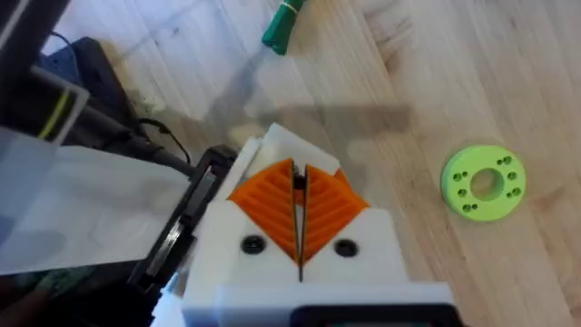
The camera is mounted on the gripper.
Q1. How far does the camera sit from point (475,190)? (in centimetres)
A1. 39.1 centimetres.

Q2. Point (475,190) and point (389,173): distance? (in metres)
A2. 0.101 metres.

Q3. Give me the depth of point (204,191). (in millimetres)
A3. 203 millimetres.

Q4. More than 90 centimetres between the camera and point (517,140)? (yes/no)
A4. No.

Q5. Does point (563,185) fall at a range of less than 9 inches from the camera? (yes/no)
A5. No.

